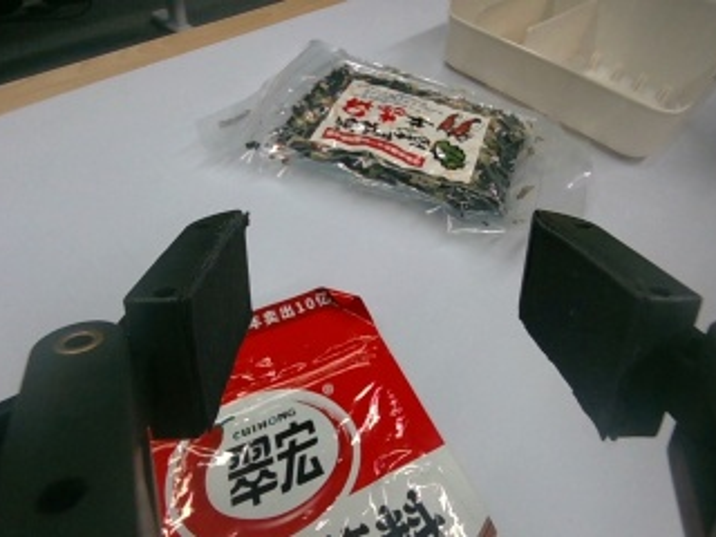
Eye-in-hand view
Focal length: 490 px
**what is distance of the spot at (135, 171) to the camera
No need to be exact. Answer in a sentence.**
Its depth is about 13 inches.

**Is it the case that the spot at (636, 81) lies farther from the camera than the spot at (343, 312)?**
Yep

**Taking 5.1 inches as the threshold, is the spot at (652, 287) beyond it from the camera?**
Nope

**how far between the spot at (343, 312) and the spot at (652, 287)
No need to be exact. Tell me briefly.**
8 inches

